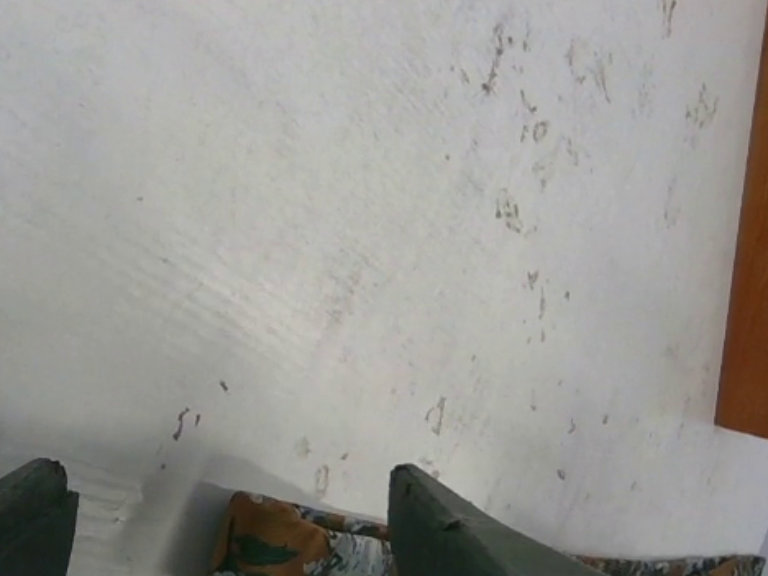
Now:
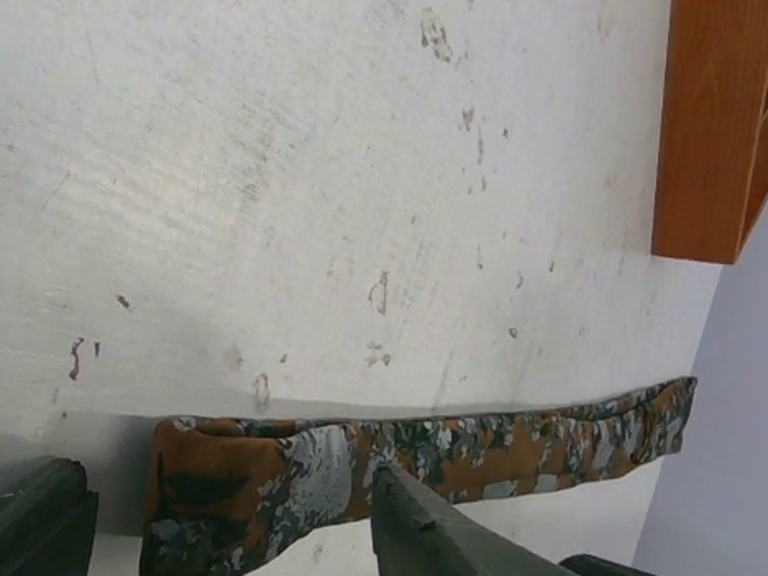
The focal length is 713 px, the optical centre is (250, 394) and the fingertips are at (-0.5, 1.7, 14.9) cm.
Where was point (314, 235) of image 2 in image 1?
[384, 358]
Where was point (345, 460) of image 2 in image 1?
[378, 571]
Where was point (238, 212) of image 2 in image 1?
[324, 330]
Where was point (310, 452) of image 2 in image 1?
[350, 551]
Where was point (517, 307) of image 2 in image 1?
[567, 451]
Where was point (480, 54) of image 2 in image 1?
[548, 229]
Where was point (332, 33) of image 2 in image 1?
[419, 202]
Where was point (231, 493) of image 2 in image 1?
[281, 561]
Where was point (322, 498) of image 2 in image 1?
out of view
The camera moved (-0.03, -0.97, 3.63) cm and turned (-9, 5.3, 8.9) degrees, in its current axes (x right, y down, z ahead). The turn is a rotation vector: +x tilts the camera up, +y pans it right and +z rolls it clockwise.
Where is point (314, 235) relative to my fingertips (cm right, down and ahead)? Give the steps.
Match in image 1: (384, 358)
Lens distortion: small
With the camera's turn undone = (384, 358) rotated by (9, -5.3, -8.9) degrees = (303, 230)
Parallax in x = 303 − 314 = -11 px
Pixels from centre = 303 − 250 = 53 px
Depth = (focal length × move right − pixels from centre × move ahead) ÷ parallax = (713 × (-0.03) − 53 × 3.63) ÷ (-11) = (-21.39 − 192.39) ÷ (-11) = -213.78 ÷ (-11) = 19.4 cm
Right of the camera = (x − centre x) × depth ÷ focal length = (314 − 250) × 19.4 ÷ 713 = 1.7 cm
Down from the camera = (y − centre y) × depth ÷ focal length = (235 − 394) × 19.4 ÷ 713 = -4.3 cm
Offset = (right, down, depth) − fingertips = (1.7, -4.3, 19.4) − (-0.5, 1.7, 14.9) = (2.2, -6.0, 4.5) cm
Between the fingers? no
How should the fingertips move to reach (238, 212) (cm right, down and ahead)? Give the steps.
Match in image 1: (324, 330)
Lens distortion: small
With the camera's turn undone = (324, 330) rotated by (9, -5.3, -8.9) degrees = (239, 210)
Parallax in y = 210 − 212 = -2 px, too small to triangulate
Depth by eye ≈ 17.1 cm
Right of the camera = (x − centre x) × depth ÷ focal length = (238 − 250) × 17.1 ÷ 713 = -0.3 cm
Down from the camera = (y − centre y) × depth ÷ focal length = (212 − 394) × 17.1 ÷ 713 = -4.4 cm
Offset = (right, down, depth) − fingertips = (-0.3, -4.4, 17.1) − (-0.5, 1.7, 14.9) = (0.2, -6.1, 2.2) cm
Between the fingers? no
